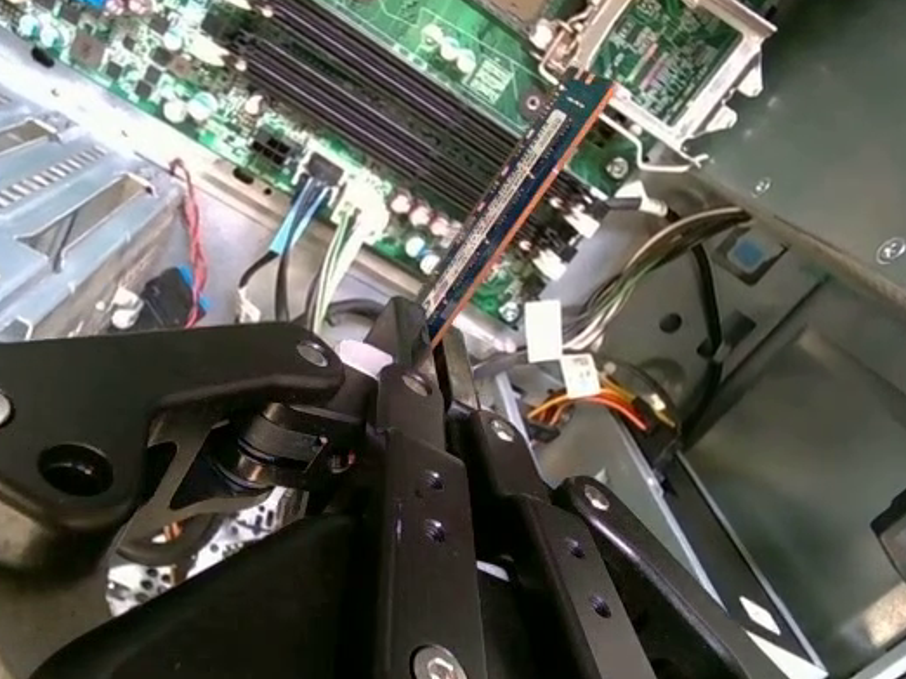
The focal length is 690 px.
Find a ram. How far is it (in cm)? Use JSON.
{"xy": [521, 195], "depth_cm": 13.5}
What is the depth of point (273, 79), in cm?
24.9
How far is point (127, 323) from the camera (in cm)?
23.6
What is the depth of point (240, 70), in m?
0.247
